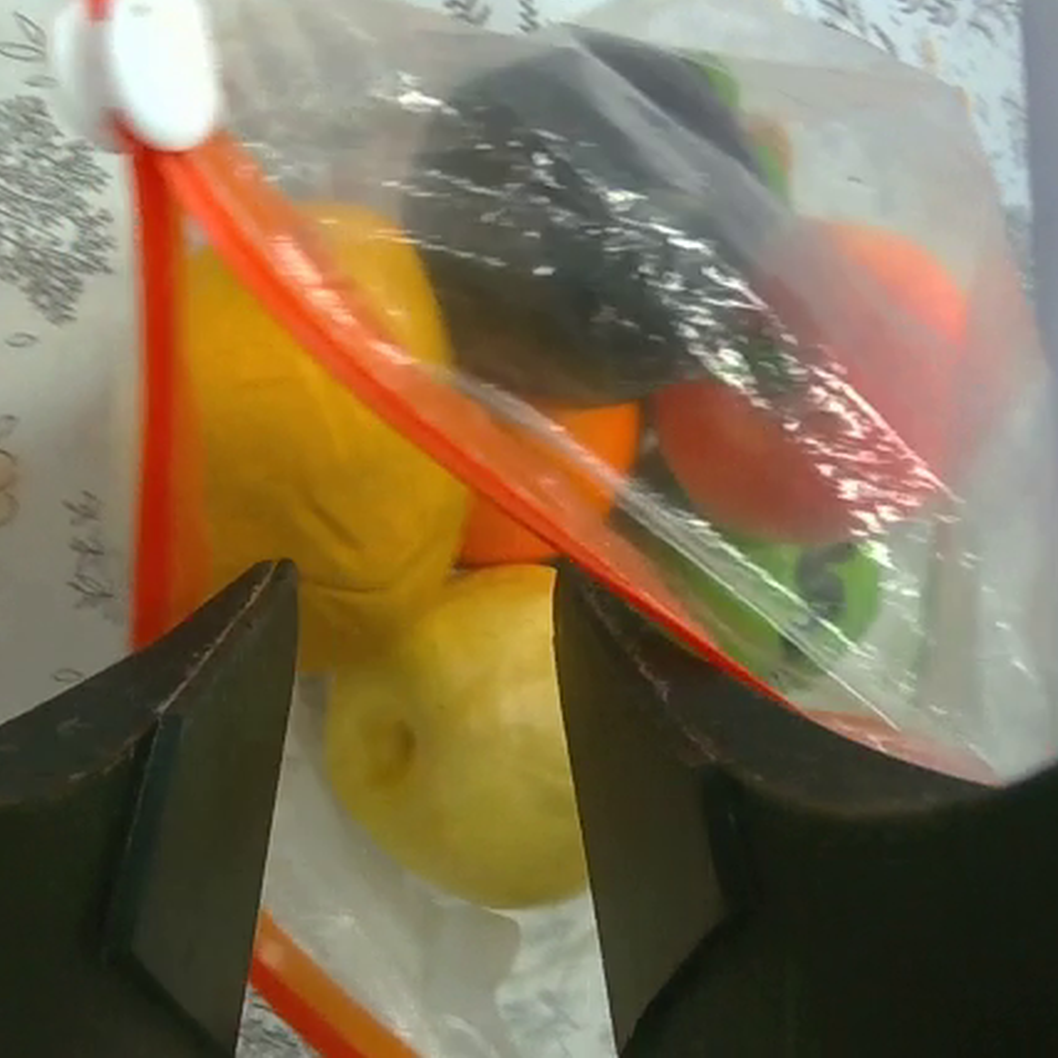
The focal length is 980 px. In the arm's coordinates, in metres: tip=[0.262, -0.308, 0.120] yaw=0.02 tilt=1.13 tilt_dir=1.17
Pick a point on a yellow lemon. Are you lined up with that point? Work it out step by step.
Yellow lemon: at (447, 766)
Spot straight below the gripper: (327, 586)
Offset right in the image ≈ 0.026 m
Offset up in the image ≈ -0.034 m
Image right, in the arm's axes = (cos(yaw), sin(yaw)) = (cos(0.02), sin(0.02)) = (1.000, 0.020)
Image up, in the arm's axes = (-sin(yaw), cos(yaw)) = (-0.020, 1.000)
Move = offset right * image right + offset up * image up = 0.026 * (1.000, 0.020) + (-0.034) * (-0.020, 1.000) = (0.027, -0.033) m
Target = tip + move = (0.262, -0.308) + (0.027, -0.033) = (0.289, -0.341) m
Distance to move = sqrt(0.027^2 + (-0.033)^2) = 0.043 m
Lined up (within 0.02 m)? 0.043 >= 0.02, so no
